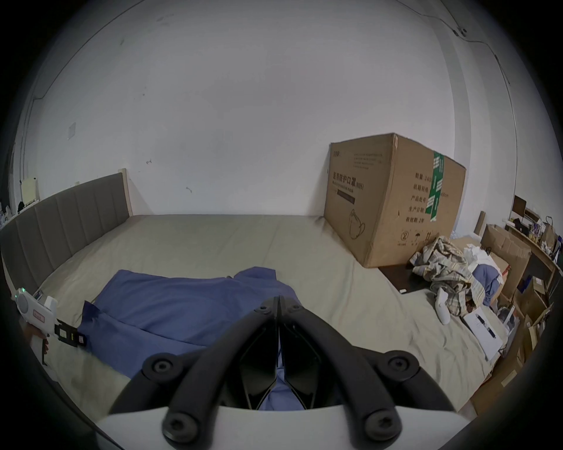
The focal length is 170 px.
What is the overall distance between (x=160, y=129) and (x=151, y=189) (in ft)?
1.451

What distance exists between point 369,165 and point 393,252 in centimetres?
35.5

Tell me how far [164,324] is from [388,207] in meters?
0.743

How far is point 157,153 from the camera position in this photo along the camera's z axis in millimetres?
884

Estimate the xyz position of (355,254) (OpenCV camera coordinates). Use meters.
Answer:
(0.314, 0.124, 0.659)

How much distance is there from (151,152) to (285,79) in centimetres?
103.6

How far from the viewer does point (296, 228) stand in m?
0.907

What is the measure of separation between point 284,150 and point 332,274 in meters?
0.781

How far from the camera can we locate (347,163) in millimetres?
752

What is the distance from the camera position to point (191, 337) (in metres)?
0.285

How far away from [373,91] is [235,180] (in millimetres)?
1168

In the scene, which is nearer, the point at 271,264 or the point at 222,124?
the point at 271,264

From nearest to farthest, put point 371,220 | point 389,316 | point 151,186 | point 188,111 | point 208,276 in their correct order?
point 389,316
point 208,276
point 371,220
point 188,111
point 151,186

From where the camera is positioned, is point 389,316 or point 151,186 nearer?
point 389,316

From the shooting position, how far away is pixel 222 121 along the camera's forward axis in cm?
86.3

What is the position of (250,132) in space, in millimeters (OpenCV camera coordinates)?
(-192, -572, 907)

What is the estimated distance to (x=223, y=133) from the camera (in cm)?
89.6

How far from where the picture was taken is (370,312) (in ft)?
1.252

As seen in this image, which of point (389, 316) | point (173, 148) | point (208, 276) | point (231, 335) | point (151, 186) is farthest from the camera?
point (151, 186)

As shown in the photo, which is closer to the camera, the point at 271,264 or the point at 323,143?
the point at 271,264

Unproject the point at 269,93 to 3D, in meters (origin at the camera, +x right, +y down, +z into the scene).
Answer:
(-0.072, -0.814, 0.814)

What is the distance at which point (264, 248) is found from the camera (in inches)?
27.06

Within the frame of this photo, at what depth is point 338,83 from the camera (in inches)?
31.12
